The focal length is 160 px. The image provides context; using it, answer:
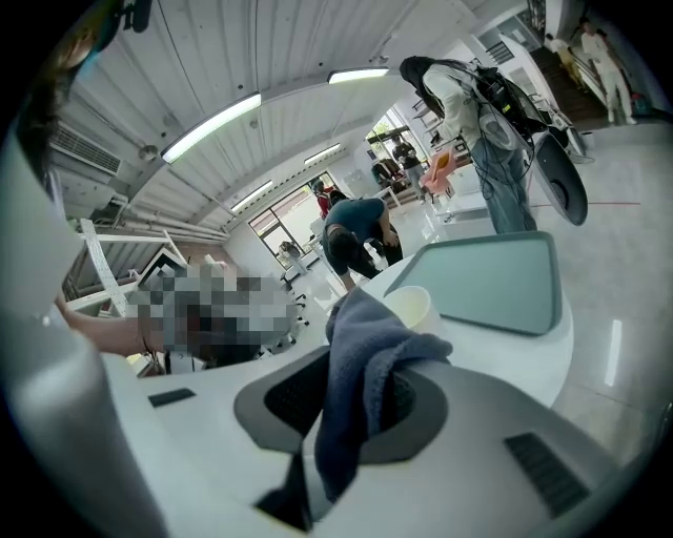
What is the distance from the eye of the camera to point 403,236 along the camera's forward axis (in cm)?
249.9

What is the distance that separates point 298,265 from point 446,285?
388.3 centimetres

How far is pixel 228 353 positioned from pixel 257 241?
15.600 ft

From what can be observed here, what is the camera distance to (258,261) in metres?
4.316

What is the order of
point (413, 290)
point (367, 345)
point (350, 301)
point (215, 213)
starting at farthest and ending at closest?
point (215, 213), point (413, 290), point (350, 301), point (367, 345)

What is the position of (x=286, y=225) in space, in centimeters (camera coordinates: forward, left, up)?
(437.1, 157.3, 119.9)

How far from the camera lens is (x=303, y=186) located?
4233 mm

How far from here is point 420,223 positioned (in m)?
2.492

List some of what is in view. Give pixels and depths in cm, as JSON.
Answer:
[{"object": "dark blue terry cloth", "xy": [361, 361], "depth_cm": 7.6}]

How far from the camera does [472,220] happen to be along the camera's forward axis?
3.243 ft

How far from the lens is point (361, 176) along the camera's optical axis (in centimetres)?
417.8

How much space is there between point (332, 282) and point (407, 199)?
115.64 inches

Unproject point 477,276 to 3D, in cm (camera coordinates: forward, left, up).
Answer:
(24.8, -25.8, -1.9)

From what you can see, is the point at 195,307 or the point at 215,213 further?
the point at 215,213

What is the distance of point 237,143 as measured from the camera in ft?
6.054

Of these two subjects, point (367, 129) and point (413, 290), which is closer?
point (413, 290)

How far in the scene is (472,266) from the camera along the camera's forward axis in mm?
276

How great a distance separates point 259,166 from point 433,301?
388.1 cm
